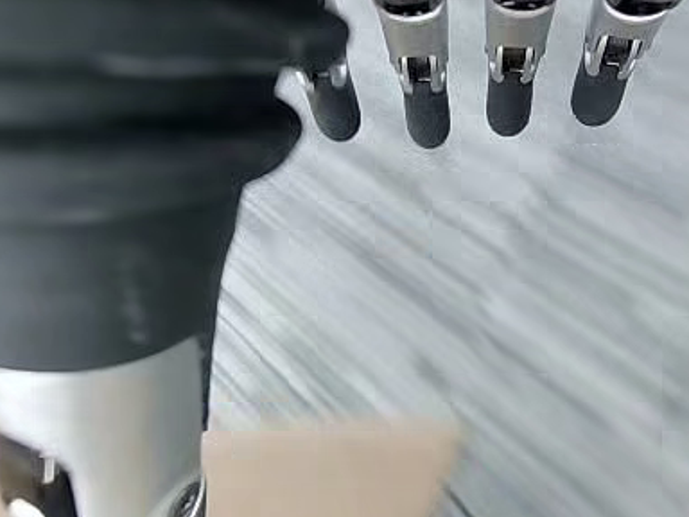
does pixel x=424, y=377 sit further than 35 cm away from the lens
Yep
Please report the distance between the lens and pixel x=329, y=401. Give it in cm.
81.3 cm
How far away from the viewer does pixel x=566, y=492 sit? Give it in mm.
601 mm
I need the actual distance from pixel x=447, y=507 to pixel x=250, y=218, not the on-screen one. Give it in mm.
574 mm
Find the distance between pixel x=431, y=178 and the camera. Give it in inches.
32.6 in
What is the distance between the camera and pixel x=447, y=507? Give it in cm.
67.5 cm
